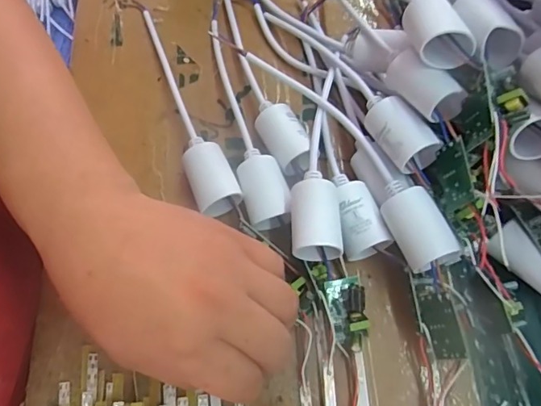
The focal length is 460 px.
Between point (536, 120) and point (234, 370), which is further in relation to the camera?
point (536, 120)

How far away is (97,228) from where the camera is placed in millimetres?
211

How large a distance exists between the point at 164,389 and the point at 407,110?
8.56 inches

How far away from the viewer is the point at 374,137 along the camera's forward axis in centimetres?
29.2

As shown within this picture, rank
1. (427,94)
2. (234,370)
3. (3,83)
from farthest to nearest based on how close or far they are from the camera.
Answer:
(427,94)
(3,83)
(234,370)

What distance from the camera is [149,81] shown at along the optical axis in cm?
35.3

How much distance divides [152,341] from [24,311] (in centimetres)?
12.0

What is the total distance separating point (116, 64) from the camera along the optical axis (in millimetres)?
358

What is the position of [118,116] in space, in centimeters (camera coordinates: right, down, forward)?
(-11.4, -6.5, 33.8)

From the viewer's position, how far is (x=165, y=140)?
0.333 m

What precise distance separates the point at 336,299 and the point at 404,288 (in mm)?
44

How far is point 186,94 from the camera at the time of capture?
0.351m

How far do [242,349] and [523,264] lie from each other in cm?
17.5

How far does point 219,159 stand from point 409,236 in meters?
0.128

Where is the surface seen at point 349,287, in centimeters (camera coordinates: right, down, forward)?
(4.5, 4.9, 26.8)

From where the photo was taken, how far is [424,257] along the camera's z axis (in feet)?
0.835

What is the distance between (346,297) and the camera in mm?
267

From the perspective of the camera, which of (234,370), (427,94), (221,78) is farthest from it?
(221,78)

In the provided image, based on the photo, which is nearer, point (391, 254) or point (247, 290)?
point (247, 290)

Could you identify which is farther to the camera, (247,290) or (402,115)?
(402,115)

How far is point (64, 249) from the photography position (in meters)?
0.210

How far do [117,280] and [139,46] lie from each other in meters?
0.233

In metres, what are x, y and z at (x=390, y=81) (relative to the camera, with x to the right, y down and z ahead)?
(0.073, -0.074, 0.286)
